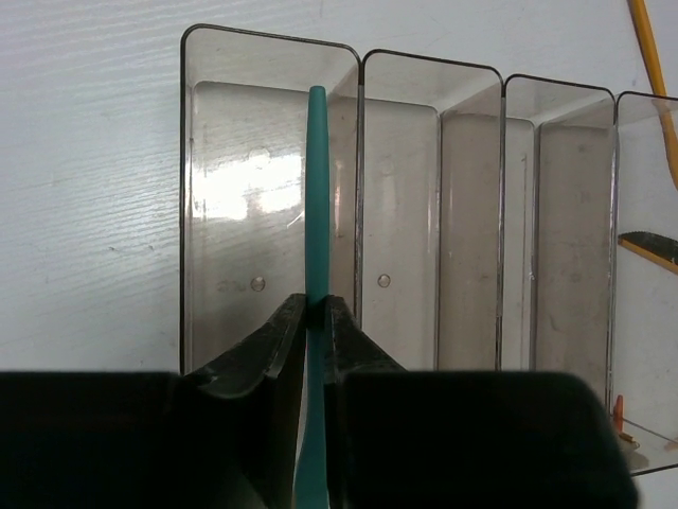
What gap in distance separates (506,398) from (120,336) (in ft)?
0.746

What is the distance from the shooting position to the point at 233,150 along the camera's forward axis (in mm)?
231

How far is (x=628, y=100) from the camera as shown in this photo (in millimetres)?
246

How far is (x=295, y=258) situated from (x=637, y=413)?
1.001 feet

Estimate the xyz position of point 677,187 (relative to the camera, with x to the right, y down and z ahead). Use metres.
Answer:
(0.280, -0.058, 0.332)

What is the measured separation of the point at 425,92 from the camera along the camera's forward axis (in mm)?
238

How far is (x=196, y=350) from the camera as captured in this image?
0.229 meters

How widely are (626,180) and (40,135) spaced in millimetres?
389

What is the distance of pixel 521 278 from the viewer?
290 mm

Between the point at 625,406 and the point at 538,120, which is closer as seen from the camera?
the point at 538,120

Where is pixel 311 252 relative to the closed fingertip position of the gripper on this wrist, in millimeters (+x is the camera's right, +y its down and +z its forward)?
(-2, -19, 3)

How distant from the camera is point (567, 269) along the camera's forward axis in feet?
0.881

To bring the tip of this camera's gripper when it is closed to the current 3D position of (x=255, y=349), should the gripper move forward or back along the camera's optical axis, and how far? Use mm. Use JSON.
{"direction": "back", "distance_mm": 57}

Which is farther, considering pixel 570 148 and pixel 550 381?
pixel 570 148

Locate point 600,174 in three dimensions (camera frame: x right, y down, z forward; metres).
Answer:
(0.159, -0.050, 0.243)

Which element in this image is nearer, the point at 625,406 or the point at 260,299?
the point at 260,299

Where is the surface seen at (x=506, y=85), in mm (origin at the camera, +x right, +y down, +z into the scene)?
(90, -89, 212)

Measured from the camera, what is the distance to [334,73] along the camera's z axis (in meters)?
0.208

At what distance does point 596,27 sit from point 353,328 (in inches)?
13.08

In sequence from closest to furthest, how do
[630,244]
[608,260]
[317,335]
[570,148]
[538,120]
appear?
[317,335]
[608,260]
[570,148]
[538,120]
[630,244]

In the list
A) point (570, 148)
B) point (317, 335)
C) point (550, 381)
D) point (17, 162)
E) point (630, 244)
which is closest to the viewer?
point (550, 381)

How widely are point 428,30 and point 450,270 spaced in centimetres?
15.5

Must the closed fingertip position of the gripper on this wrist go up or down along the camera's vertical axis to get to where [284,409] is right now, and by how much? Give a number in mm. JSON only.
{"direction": "down", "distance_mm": 19}

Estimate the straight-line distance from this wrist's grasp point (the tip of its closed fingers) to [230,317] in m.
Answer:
0.100

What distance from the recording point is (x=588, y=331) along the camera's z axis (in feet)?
0.829

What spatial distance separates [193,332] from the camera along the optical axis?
22.8 centimetres

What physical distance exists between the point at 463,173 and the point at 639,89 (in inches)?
6.92
